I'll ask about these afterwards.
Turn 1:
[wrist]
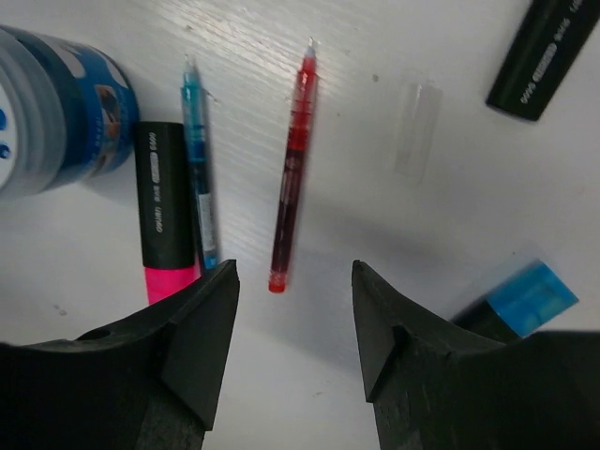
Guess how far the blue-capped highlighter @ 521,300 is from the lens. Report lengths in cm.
17.5

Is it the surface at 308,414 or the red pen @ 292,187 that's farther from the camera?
surface at 308,414

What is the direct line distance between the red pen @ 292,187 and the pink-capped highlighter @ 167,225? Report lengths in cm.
6.4

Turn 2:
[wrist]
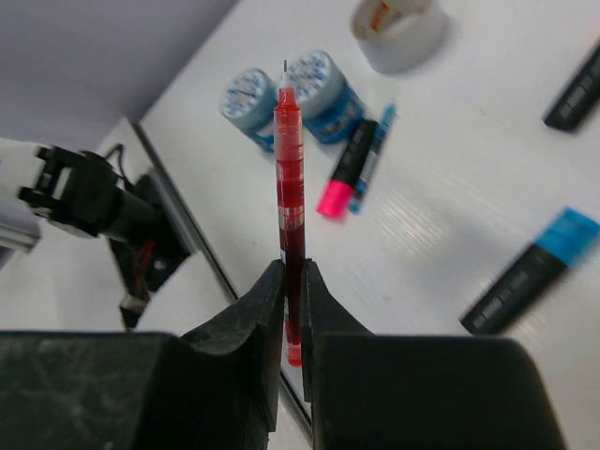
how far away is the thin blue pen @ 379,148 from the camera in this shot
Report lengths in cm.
35.1

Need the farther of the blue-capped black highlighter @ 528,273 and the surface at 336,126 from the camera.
surface at 336,126

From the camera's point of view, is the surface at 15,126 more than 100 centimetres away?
nope

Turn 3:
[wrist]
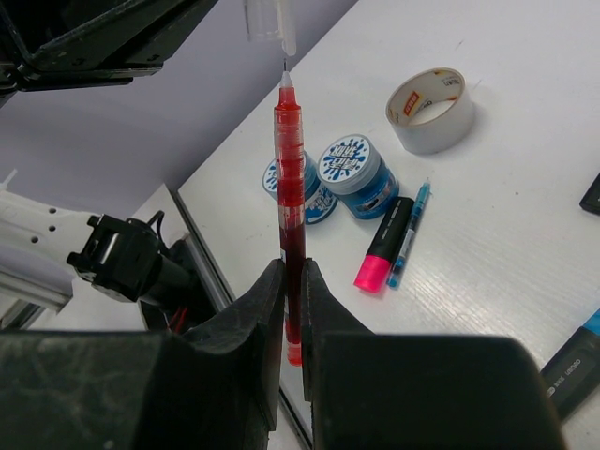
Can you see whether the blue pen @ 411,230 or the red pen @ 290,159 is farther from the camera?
blue pen

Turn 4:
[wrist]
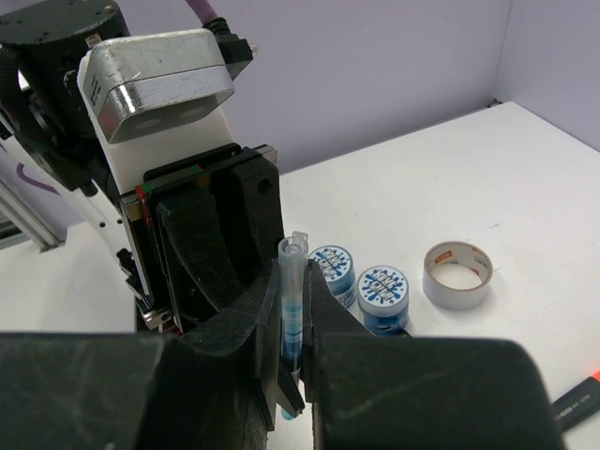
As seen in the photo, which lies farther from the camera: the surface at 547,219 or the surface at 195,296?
surface at 547,219

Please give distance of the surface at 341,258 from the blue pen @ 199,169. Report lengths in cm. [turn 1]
8.4

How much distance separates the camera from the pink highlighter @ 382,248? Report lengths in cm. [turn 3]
35.6

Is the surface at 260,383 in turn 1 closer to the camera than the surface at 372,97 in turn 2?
yep

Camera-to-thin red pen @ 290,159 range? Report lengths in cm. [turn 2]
12.3

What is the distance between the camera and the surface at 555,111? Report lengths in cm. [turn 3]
34.5

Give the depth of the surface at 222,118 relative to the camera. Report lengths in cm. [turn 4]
17.3

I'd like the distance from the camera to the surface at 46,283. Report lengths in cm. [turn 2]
60.9

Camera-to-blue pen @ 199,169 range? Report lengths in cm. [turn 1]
17.8

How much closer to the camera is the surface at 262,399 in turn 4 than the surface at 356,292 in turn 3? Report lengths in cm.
29.6

